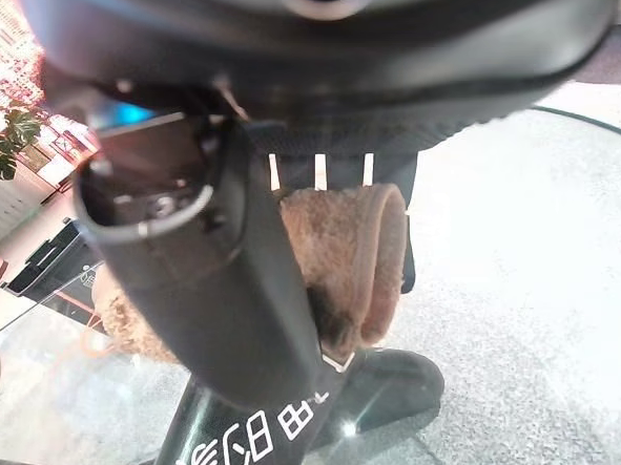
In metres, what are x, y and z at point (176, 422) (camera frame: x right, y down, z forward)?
(-0.080, 0.113, 0.187)

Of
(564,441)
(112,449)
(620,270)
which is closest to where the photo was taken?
(564,441)

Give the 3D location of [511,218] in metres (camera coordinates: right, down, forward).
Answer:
(0.372, -0.025, 0.594)

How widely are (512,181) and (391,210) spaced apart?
690 mm

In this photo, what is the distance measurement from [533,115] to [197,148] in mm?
914

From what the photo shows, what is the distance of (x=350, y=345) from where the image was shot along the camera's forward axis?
91 mm

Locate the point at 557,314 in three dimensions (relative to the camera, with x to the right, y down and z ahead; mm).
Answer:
(350, 117, 450)

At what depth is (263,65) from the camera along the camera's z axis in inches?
1.91

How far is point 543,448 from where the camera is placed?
1.191 ft

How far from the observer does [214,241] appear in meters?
0.056

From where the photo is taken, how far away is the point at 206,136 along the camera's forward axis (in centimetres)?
5.6

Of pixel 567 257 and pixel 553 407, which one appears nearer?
pixel 553 407

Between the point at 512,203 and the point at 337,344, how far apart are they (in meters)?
0.656

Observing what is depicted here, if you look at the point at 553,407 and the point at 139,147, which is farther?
the point at 553,407

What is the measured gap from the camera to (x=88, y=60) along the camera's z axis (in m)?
0.048

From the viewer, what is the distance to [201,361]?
72 mm

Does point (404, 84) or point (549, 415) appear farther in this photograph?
point (549, 415)

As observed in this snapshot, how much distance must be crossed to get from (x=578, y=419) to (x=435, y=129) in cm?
48.1

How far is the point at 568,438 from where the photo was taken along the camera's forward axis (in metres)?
0.359

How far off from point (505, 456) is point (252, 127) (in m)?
0.491

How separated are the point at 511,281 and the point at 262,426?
491 millimetres

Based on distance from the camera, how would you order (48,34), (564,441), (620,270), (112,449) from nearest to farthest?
(48,34)
(564,441)
(620,270)
(112,449)

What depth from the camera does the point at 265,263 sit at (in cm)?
6.5
